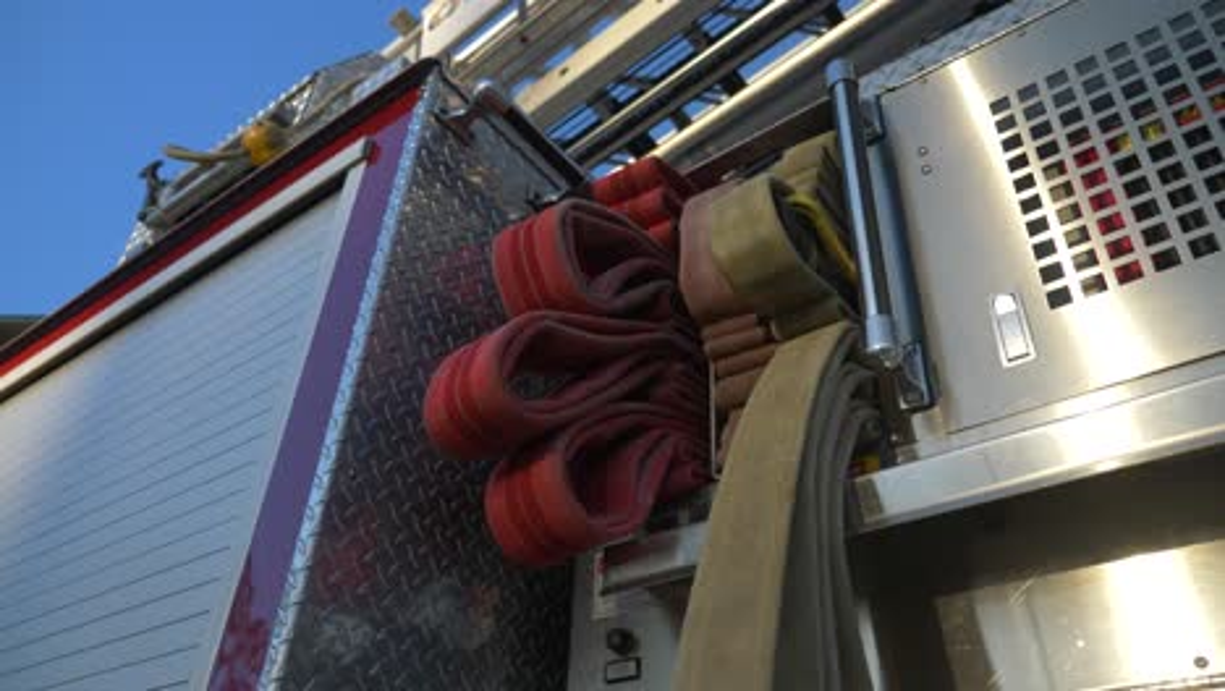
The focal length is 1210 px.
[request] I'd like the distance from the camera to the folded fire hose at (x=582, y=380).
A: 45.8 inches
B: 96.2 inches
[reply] A: 45.8 inches
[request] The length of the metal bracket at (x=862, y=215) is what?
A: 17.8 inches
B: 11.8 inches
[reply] B: 11.8 inches
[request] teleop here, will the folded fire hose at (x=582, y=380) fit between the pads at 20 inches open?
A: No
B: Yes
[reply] B: Yes
